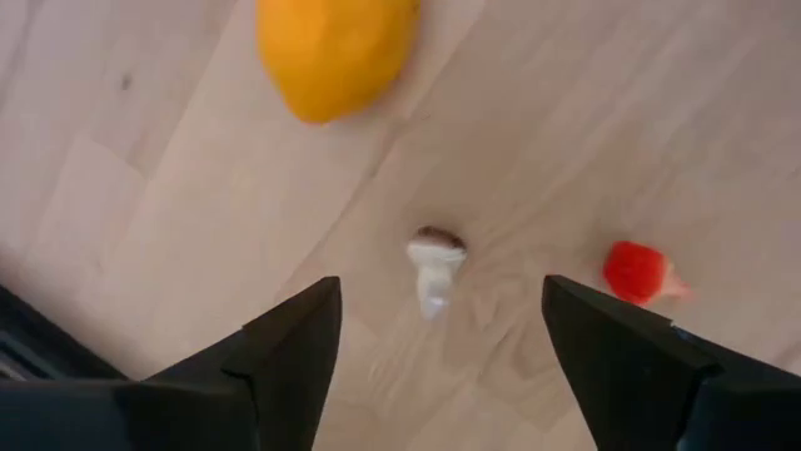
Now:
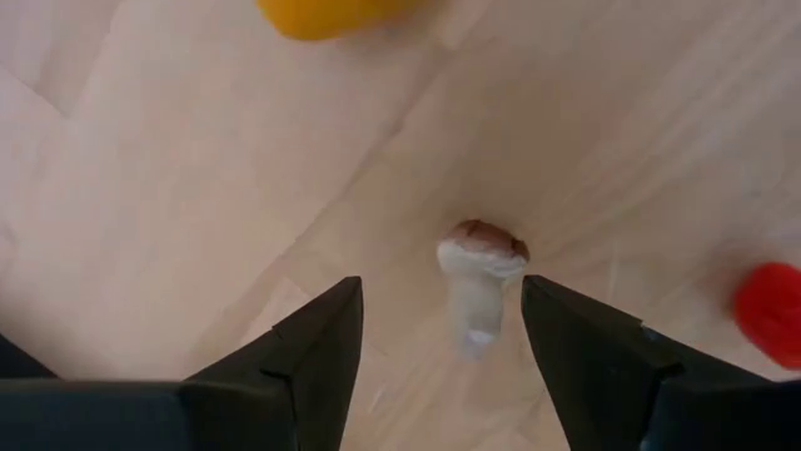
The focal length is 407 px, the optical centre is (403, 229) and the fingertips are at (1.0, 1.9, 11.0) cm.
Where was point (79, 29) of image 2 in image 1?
[162, 119]
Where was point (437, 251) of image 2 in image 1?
[407, 249]
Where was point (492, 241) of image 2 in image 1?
[438, 238]
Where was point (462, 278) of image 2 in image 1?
[423, 265]
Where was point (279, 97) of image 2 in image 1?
[295, 157]
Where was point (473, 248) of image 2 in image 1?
[427, 244]
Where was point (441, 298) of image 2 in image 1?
[413, 283]
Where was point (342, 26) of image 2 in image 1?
[337, 112]
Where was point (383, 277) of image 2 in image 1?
[372, 272]
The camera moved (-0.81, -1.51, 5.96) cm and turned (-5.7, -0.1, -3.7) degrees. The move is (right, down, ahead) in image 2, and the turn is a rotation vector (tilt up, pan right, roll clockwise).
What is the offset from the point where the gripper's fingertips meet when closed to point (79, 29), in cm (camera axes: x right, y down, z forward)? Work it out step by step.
In image 1: (162, 119)
Lens distortion: small
With the camera's turn undone = (162, 119) rotated by (5.7, 0.1, 3.7) degrees = (164, 58)
Parallax in x = 164 - 79 = 85 px
Pixels from centre = 164 - 403 = -239 px
Depth = (focal length * move right - pixels from centre * move ahead) / parallax = (407 * (-0.81) - (-239) * 5.96) / 85 = (-329.67 - (-1424.44)) / 85 = 1094.77 / 85 = 12.9 cm
Right of the camera: about -10.4 cm
Down from the camera: about -6.5 cm
Offset = (right, down, depth) - fingertips = (-10.4, -6.5, 12.9) - (1.0, 1.9, 11.0) = (-11.4, -8.4, 1.9) cm
If I closed now, would that point be between the fingertips? no
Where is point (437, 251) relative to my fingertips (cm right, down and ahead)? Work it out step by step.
In image 1: (407, 249)
Lens distortion: small
With the camera's turn undone = (407, 249) rotated by (5.7, 0.1, 3.7) degrees = (408, 209)
Parallax in y = 209 - 251 = -42 px
Pixels from centre = 209 - 229 = -20 px
Depth = (focal length * move down - pixels from centre * move ahead) / parallax = (407 * (-1.51) - (-20) * 5.96) / (-42) = (-614.57 - (-119.2)) / (-42) = -495.37 / (-42) = 11.8 cm
Right of the camera = (x - centre x) * depth / focal length = (437 - 403) * 11.8 / 407 = 1.0 cm
Down from the camera = (y - centre y) * depth / focal length = (251 - 229) * 11.8 / 407 = 0.6 cm
Offset = (right, down, depth) - fingertips = (1.0, 0.6, 11.8) - (1.0, 1.9, 11.0) = (0.0, -1.3, 0.8) cm
If I closed now, would that point be between the fingertips? maybe
